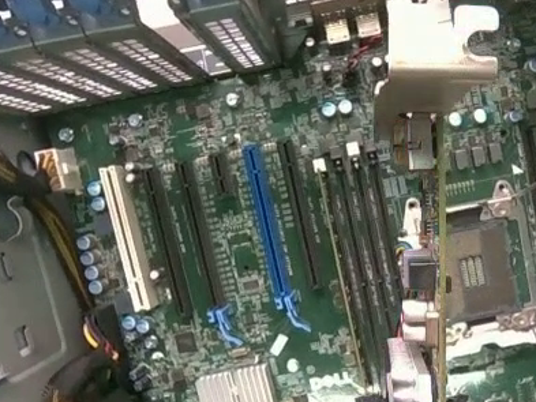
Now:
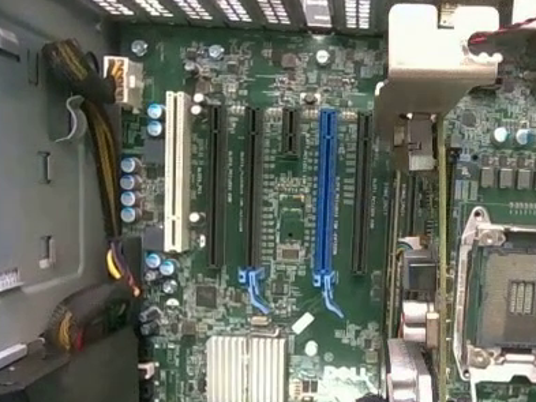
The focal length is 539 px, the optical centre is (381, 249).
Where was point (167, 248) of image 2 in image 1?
[136, 309]
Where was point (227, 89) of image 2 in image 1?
[154, 151]
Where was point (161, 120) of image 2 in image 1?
[102, 195]
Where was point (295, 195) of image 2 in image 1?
[241, 231]
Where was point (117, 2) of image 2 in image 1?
[32, 102]
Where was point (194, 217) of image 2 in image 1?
[154, 274]
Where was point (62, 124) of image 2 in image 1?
[10, 224]
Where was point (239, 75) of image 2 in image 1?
[162, 136]
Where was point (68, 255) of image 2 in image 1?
[48, 338]
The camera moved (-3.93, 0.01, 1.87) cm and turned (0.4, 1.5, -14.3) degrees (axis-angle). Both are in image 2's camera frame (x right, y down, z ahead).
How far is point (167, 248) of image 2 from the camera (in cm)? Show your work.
Same point in image 1: (136, 309)
Lens distortion: small
Corrected for the turn = (136, 309) rotated by (-0.4, -1.5, 14.3) degrees = (111, 249)
Parallax in x = 111 - 167 = -56 px
Pixels from centre = 111 - 381 = -270 px
Depth = (focal length * move right - pixels from centre * move ahead) / parallax = (539 * (-3.93) - (-270) * 1.87) / (-56) = (-2118.27 - (-504.9)) / (-56) = -1613.37 / (-56) = 28.8 cm
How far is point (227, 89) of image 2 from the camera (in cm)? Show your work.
Same point in image 1: (154, 151)
Lens distortion: small
Corrected for the turn = (154, 151) rotated by (-0.4, -1.5, 14.3) degrees = (169, 99)
Parallax in x = 169 - 227 = -58 px
Pixels from centre = 169 - 381 = -212 px
Depth = (focal length * move right - pixels from centre * move ahead) / parallax = (539 * (-3.93) - (-212) * 1.87) / (-58) = (-2118.27 - (-396.44)) / (-58) = -1721.83 / (-58) = 29.7 cm
